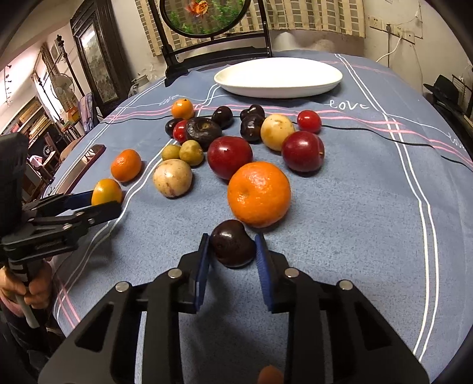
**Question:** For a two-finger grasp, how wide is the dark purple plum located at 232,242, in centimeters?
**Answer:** 2.5 cm.

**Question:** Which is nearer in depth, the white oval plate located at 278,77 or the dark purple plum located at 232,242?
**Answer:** The dark purple plum.

